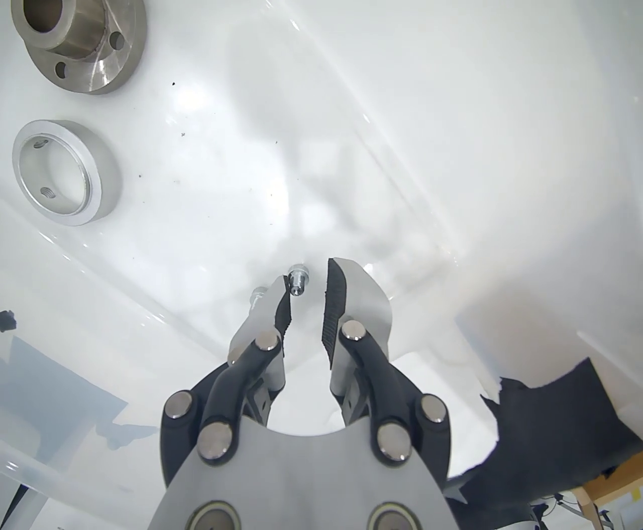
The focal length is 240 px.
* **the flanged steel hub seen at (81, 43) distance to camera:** 9 cm
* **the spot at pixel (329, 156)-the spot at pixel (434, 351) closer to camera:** The spot at pixel (329, 156)
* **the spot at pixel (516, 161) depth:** 12 cm
